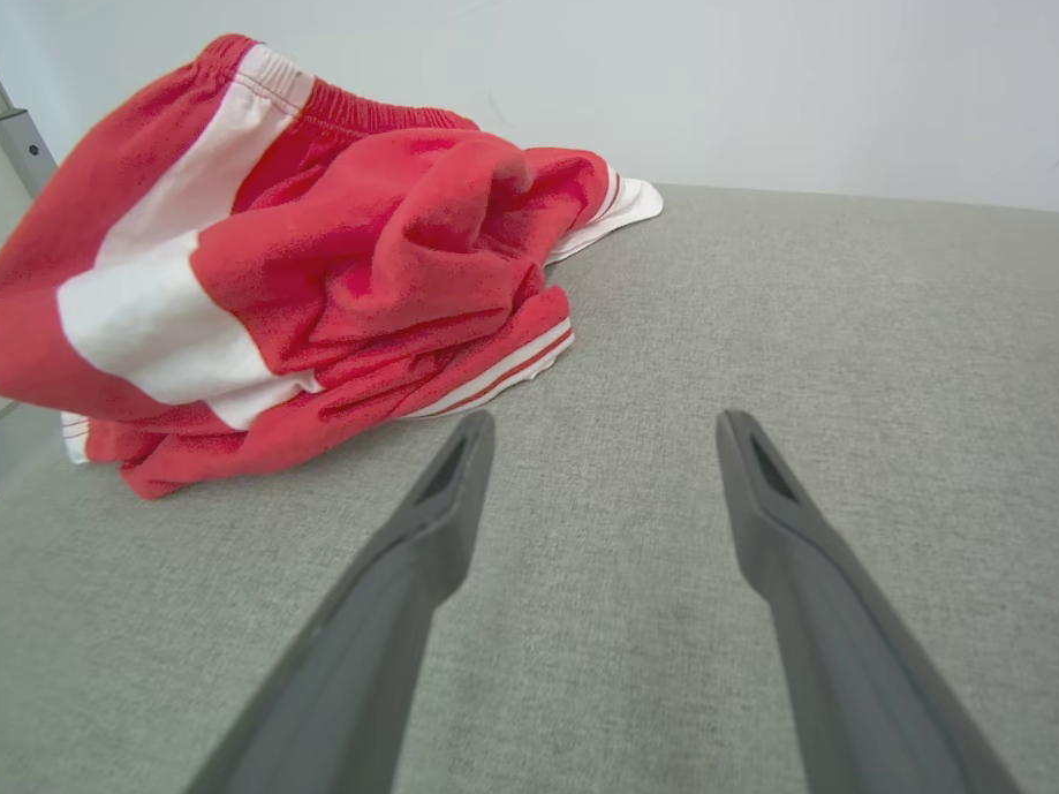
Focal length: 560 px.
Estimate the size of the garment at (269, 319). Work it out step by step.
Real span ≈ 19.3 cm
Opposite edges: (148, 498), (413, 109)
Span in the image = √((413 − 148)² + (498 − 109)²) = 471 px
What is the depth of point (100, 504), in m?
0.207
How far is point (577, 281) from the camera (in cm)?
29.5
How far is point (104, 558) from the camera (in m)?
0.191
